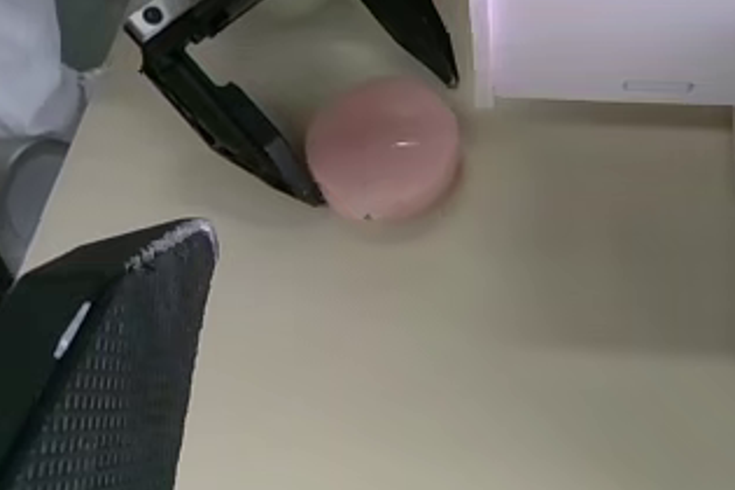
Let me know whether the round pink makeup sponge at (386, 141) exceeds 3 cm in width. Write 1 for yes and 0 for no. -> 1
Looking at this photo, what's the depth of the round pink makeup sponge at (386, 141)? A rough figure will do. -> 32 cm
